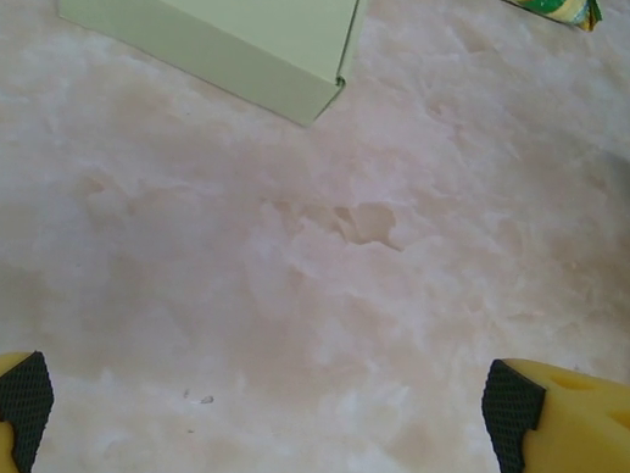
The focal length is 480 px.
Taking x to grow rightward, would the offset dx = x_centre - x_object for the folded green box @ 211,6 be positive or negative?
positive
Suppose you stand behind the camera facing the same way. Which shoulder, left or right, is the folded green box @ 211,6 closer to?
left
